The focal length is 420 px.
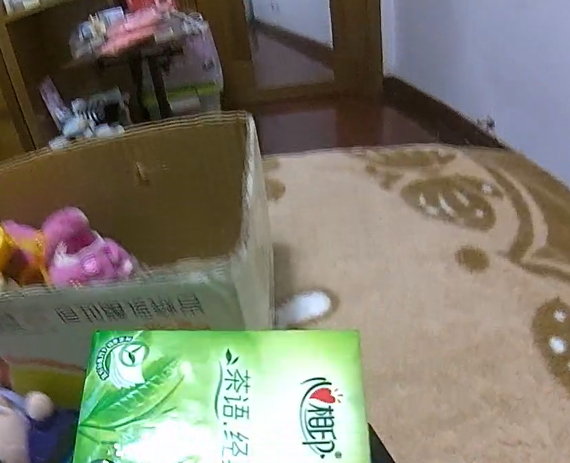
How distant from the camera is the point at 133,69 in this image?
138.8 cm

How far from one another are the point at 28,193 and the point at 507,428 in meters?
0.334

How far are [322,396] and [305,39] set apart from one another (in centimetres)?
224.1

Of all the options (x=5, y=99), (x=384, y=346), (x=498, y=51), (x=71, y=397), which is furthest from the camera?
(x=498, y=51)

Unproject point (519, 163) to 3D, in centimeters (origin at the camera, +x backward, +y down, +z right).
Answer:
(-46.7, -9.8, 29.5)

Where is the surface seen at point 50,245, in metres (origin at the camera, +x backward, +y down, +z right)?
(-0.232, 0.004, -0.144)

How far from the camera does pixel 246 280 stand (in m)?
0.142

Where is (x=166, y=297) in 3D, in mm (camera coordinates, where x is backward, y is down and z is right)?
(-133, 21, -39)

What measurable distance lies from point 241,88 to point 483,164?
164.5 cm

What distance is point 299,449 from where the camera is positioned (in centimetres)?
8.4

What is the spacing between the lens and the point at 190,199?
0.272 m

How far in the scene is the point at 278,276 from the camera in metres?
0.287

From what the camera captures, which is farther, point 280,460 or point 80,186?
point 80,186

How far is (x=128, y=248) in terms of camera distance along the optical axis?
0.290 metres

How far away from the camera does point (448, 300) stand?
0.253 m

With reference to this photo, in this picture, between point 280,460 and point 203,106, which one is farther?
point 203,106

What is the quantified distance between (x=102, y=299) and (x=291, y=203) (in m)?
0.241

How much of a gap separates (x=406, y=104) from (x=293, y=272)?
187.5 cm

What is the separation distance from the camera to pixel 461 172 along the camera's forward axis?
399 millimetres

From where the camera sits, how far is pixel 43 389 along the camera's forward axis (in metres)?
0.167

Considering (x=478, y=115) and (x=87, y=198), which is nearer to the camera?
(x=87, y=198)

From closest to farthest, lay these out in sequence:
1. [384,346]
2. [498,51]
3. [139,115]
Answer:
[384,346], [498,51], [139,115]

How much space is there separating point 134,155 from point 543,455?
0.293 m
